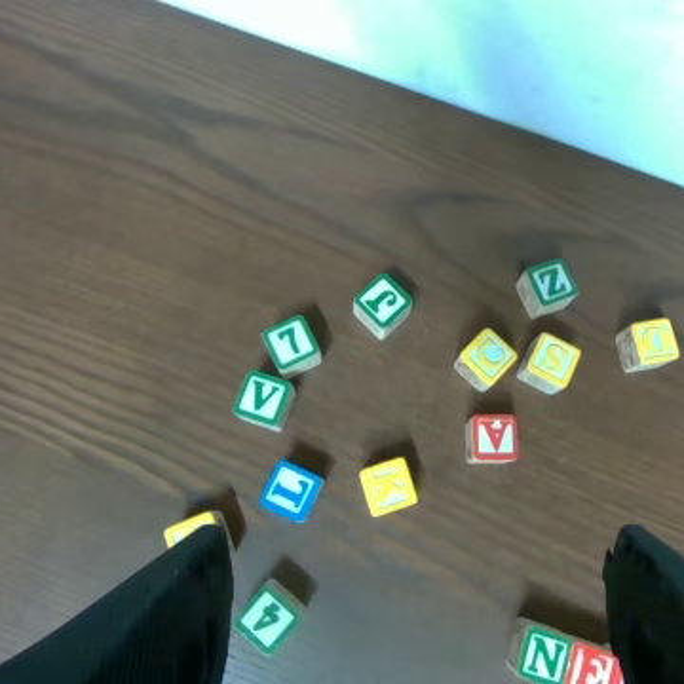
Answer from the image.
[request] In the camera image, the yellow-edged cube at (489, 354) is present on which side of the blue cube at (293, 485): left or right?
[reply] right
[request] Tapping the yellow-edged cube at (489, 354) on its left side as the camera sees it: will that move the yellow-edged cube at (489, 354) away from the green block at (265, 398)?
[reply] yes
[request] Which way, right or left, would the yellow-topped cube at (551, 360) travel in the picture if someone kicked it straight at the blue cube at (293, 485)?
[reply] left
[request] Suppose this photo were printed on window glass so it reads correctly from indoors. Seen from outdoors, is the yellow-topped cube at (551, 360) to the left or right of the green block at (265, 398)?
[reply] left
